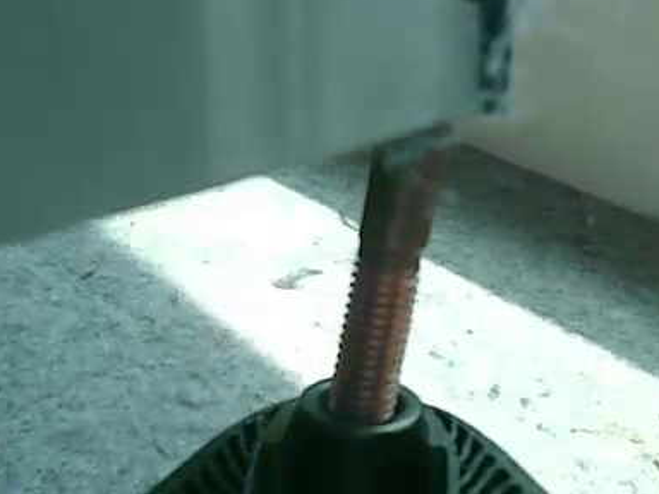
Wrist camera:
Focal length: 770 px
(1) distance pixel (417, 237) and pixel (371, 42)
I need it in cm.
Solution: about 3.8 centimeters
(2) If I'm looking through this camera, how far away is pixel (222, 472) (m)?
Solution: about 0.109 meters
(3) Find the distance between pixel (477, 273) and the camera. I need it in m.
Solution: about 0.408 meters
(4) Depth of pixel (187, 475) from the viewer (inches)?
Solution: about 4.3 inches
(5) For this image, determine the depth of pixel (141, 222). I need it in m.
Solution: about 0.432 meters
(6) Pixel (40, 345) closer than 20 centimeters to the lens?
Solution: no
